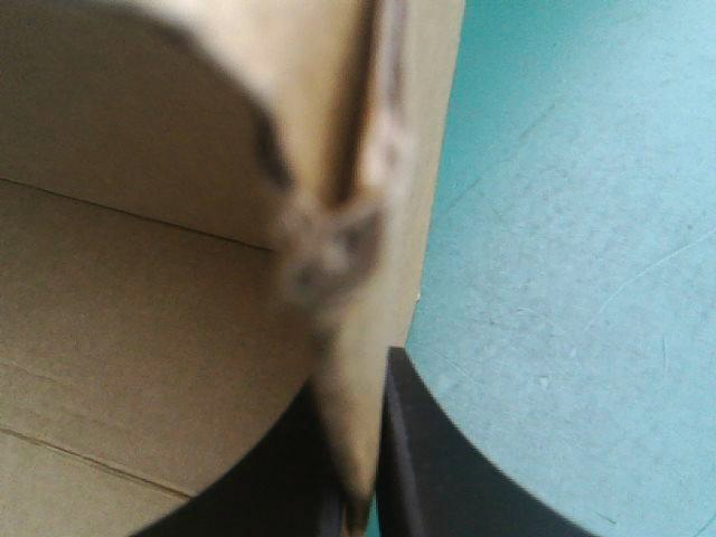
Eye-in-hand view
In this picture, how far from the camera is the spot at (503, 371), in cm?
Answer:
21.1
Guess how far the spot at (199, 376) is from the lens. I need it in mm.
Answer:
205
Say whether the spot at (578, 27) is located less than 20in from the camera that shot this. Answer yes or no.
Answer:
Yes
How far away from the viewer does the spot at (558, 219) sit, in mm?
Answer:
235
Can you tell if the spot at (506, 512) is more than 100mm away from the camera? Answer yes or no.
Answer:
No
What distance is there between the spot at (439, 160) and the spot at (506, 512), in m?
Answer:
0.199
